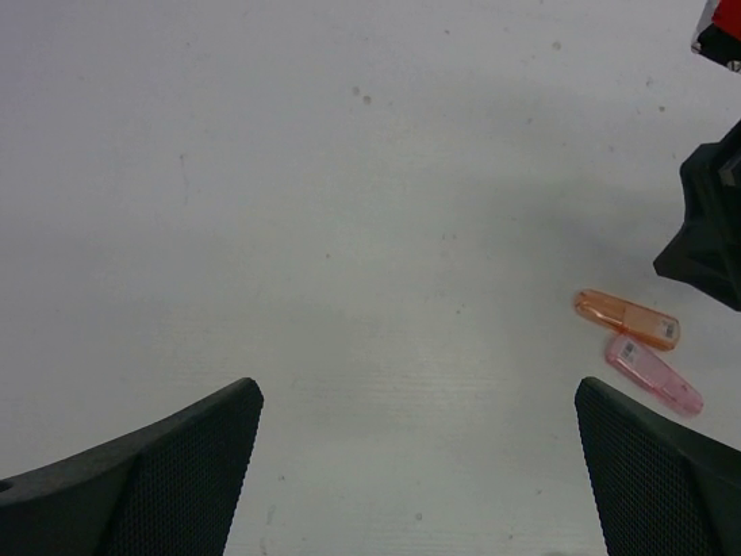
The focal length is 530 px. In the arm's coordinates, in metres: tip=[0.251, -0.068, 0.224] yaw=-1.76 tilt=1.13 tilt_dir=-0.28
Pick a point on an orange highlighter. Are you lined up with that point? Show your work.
Orange highlighter: pixel (653, 328)
Where the gripper would land, going straight down: (364, 452)
Error right in the picture ≈ 0.213 m
Error up in the picture ≈ 0.093 m
Picture right, in the arm's axes = (cos(yaw), sin(yaw)) = (cos(-1.76), sin(-1.76)) = (-0.188, -0.982)
Picture up, in the arm's axes = (-sin(yaw), cos(yaw)) = (0.982, -0.188)
Move = error right × picture right + error up × picture up = 0.213 × (-0.188, -0.982) + 0.093 × (0.982, -0.188) = (0.051, -0.227) m
Target = tip + move = (0.251, -0.068) + (0.051, -0.227) = (0.302, -0.295) m
Length of the move = √(0.051² + (-0.227)²) = 0.233 m
Lined up (within 0.02 m)? 0.233 ≥ 0.02, so no
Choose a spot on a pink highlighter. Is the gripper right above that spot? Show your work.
Pink highlighter: pixel (626, 355)
Where the gripper would land, going straight down: (364, 452)
Error right in the picture ≈ 0.189 m
Error up in the picture ≈ 0.072 m
Picture right, in the arm's axes = (cos(yaw), sin(yaw)) = (cos(-1.76), sin(-1.76)) = (-0.188, -0.982)
Picture up, in the arm's axes = (-sin(yaw), cos(yaw)) = (0.982, -0.188)
Move = error right × picture right + error up × picture up = 0.189 × (-0.188, -0.982) + 0.072 × (0.982, -0.188) = (0.035, -0.199) m
Target = tip + move = (0.251, -0.068) + (0.035, -0.199) = (0.286, -0.267) m
Length of the move = √(0.035² + (-0.199)²) = 0.202 m
Lined up (within 0.02 m)? 0.202 ≥ 0.02, so no
